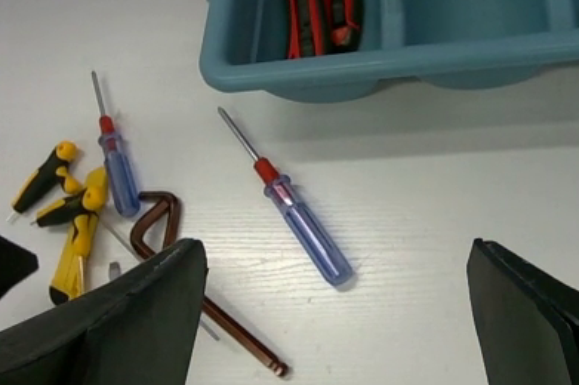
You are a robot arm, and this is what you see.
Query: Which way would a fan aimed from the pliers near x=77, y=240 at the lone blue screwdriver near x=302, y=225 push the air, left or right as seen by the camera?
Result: right
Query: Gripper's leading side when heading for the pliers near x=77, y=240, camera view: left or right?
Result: left
